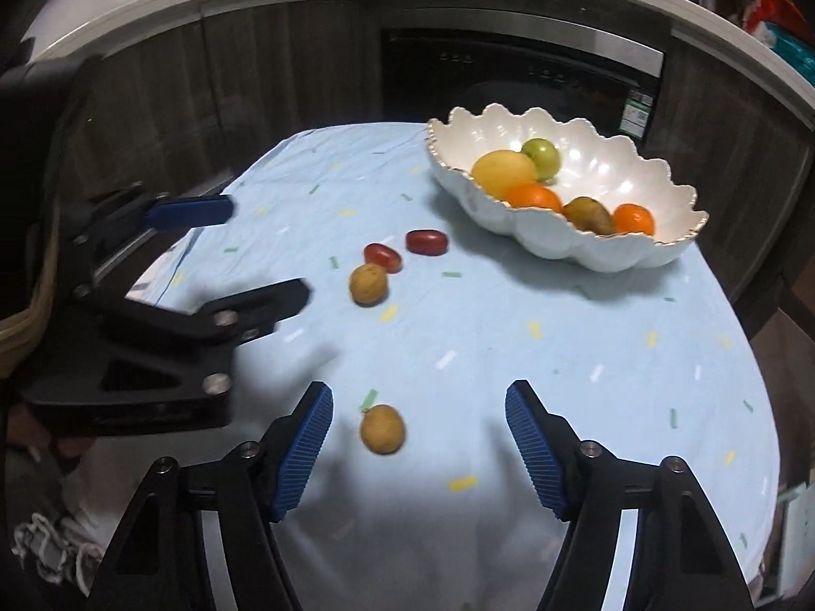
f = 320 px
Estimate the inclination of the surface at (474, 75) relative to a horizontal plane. Around 89°.
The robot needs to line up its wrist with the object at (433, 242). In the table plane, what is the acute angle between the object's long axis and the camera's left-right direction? Around 6°.
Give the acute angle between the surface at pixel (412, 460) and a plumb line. Around 90°.
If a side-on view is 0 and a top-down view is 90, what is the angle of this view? Around 49°.
